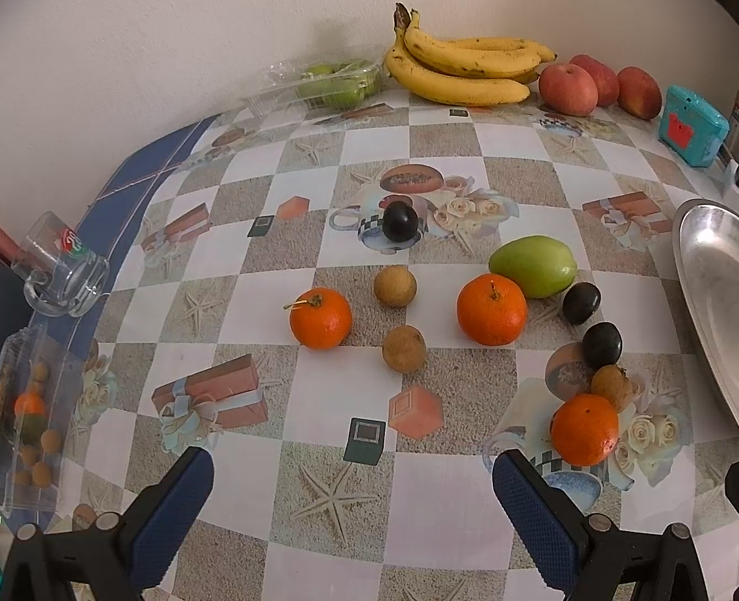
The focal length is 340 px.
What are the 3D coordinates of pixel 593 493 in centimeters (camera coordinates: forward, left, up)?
(12.9, -12.4, -9.7)

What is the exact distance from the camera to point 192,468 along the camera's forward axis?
0.262ft

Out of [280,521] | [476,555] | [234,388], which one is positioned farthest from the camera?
[234,388]

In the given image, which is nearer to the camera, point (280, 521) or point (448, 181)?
point (280, 521)

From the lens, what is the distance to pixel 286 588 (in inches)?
5.12

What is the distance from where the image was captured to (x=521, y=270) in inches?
7.00

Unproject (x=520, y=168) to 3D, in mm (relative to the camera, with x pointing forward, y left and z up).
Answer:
(262, -133, 121)

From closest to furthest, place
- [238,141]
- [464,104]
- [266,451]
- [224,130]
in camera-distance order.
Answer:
[266,451] < [464,104] < [238,141] < [224,130]

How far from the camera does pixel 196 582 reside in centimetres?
13.3

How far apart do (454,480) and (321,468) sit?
73 millimetres

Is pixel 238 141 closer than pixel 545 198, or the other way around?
pixel 545 198

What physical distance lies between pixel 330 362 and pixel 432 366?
6.1 cm

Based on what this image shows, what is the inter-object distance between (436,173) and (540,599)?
1.023ft

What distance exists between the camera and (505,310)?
165mm

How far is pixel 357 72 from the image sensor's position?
0.324 metres

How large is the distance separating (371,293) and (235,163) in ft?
0.826

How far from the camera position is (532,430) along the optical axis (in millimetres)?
156

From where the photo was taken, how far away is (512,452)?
9.4cm

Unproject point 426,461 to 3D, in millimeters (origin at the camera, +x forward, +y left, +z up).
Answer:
(158, -30, -82)

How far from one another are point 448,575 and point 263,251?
26.0 centimetres

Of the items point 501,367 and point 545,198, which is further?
point 545,198

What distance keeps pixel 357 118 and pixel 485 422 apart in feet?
1.118

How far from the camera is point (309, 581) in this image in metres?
0.132
